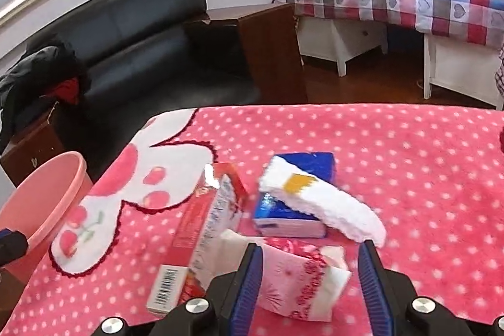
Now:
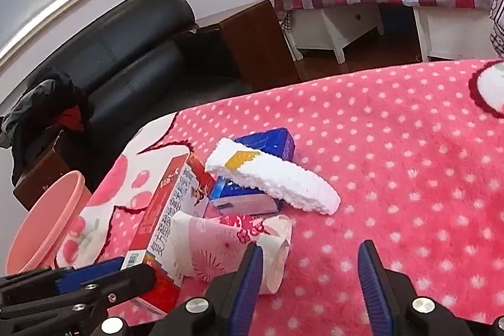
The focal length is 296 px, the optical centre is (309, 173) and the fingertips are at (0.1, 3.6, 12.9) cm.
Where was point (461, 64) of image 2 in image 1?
[492, 115]
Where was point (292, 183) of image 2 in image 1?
[350, 215]
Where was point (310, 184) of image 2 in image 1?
[365, 217]
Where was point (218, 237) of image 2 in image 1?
[280, 265]
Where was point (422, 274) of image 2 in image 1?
[460, 309]
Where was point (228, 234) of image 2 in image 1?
[292, 263]
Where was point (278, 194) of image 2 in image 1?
[335, 224]
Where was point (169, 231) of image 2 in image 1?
[210, 247]
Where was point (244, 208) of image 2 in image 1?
[288, 230]
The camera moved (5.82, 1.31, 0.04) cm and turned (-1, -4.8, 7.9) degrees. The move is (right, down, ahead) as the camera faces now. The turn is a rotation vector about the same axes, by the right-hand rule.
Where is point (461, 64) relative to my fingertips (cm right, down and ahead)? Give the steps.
Same point in image 1: (492, 115)
Lens distortion: too large to triangulate
Depth ~ 25.5 cm
Right of the camera ~ 15.3 cm
Down from the camera ~ -11.0 cm
Offset = (right, down, depth) - fingertips = (15.3, -11.0, 25.5) - (0.1, 3.6, 12.9) = (15.2, -14.6, 12.6) cm
Between the fingers? no
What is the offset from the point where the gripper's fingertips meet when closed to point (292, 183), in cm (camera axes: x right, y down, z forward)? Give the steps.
Same point in image 1: (350, 215)
Lens distortion: small
Corrected for the turn = (350, 215) rotated by (1, 4.8, -7.9) degrees = (381, 203)
Shift in x = 381 - 292 = 89 px
Pixels from centre = 381 - 309 = 72 px
Depth = (focal length * move right - pixels from centre * move ahead) / shift = (296 * 5.82 - 72 * 0.04) / 89 = (1722.72 - 2.88) / 89 = 1719.84 / 89 = 19.3 cm
Right of the camera = (x - centre x) * depth / focal length = (292 - 309) * 19.3 / 296 = -1.1 cm
Down from the camera = (y - centre y) * depth / focal length = (183 - 173) * 19.3 / 296 = 0.7 cm
Offset = (right, down, depth) - fingertips = (-1.1, 0.7, 19.3) - (0.1, 3.6, 12.9) = (-1.2, -2.9, 6.4) cm
Between the fingers? no
